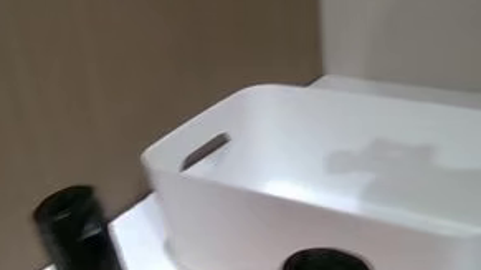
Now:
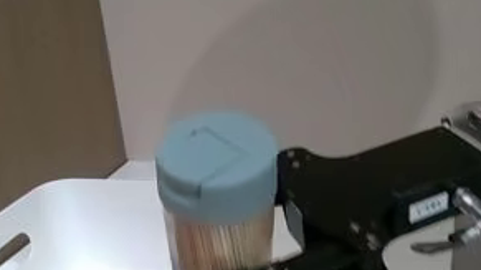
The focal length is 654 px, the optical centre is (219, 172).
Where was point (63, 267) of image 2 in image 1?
[260, 170]
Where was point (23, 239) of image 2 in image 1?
[223, 139]
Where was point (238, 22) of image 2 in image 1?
out of view
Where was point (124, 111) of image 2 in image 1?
[328, 22]
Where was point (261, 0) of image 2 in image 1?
out of view
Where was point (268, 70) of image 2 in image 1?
out of view
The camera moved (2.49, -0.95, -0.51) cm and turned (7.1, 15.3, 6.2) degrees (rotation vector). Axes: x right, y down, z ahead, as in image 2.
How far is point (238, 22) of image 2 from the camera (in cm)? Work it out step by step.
Same point in image 1: out of view, so can't triangulate
Estimated depth ~ 86.1 cm
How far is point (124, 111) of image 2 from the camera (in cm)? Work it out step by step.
Same point in image 1: (328, 22)
Lens distortion: small
Without the rotation = (328, 22) rotated by (-7.1, -15.3, -6.2) degrees = (140, 105)
Disparity in x = 140 - 124 = 16 px
Pixels from centre = 140 - 219 = -79 px
Depth = (focal length * move right - pixels from centre * move ahead) / disparity = (654 * 2.49 - (-79) * (-0.51)) / 16 = (1628.46 - 40.29) / 16 = 1588.17 / 16 = 99.3 cm
